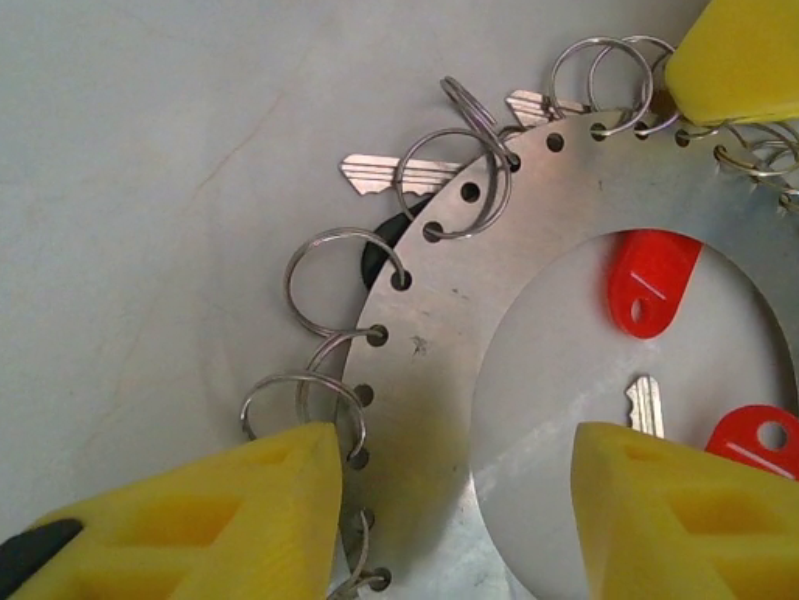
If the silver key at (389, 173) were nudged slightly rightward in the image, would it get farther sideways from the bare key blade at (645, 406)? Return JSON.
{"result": "no"}

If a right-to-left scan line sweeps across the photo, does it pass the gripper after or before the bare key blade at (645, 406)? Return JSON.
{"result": "after"}

